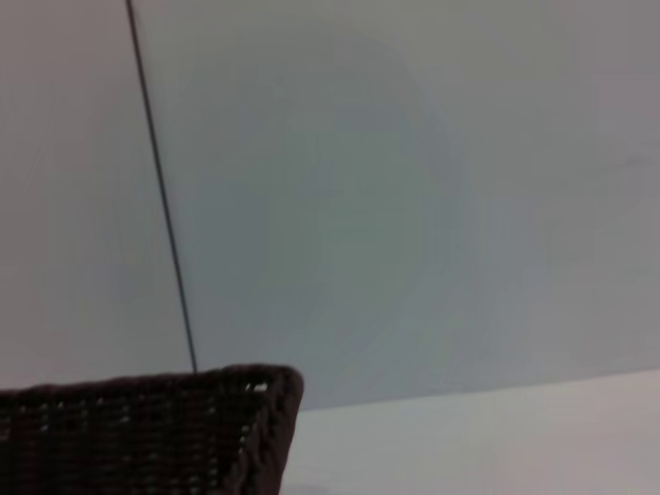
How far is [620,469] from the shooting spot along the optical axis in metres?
0.410

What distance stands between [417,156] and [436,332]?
0.144 meters

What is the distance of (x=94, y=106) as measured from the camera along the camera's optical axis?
0.470 metres

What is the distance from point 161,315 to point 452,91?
289 millimetres

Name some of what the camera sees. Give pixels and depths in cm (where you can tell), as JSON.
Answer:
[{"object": "bench", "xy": [495, 434], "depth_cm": 46.8}, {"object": "basket", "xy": [156, 434]}]

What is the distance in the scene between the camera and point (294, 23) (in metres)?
0.462

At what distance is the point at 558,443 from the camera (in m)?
0.446

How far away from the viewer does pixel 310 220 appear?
1.608 ft

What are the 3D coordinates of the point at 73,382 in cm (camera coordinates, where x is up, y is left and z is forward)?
(-11.1, 21.9, 52.4)

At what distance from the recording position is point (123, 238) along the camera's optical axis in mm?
493

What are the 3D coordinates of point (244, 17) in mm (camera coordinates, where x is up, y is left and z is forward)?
(170, 67, 460)

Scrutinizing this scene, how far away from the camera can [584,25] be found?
464mm

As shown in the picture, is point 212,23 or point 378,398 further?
point 378,398

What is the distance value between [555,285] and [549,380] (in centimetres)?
8.2

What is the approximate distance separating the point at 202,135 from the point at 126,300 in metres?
0.148

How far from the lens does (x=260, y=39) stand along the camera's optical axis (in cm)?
46.3
